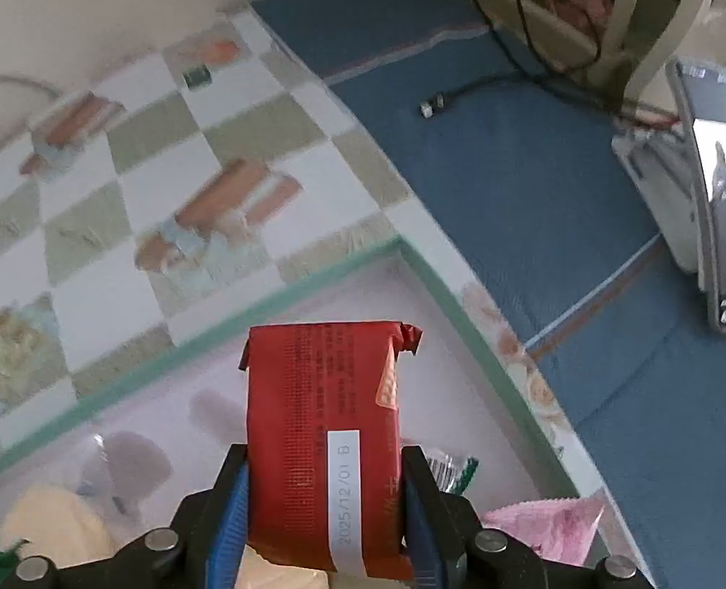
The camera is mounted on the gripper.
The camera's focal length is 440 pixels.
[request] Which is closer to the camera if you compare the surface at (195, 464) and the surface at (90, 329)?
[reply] It looks like the surface at (195, 464) is nearer.
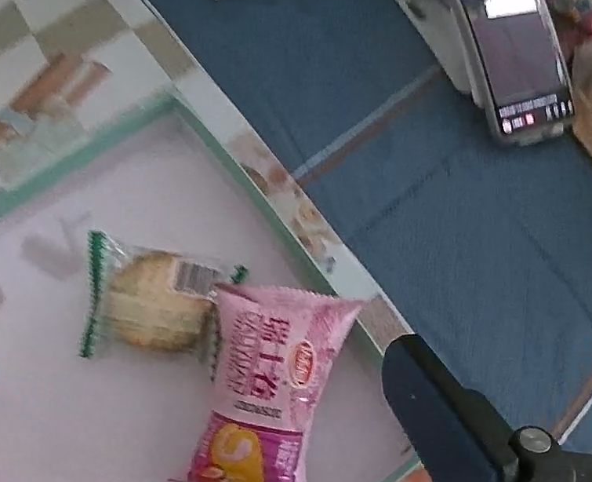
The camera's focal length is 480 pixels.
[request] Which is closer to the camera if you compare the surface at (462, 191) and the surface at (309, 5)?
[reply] It looks like the surface at (462, 191) is nearer.
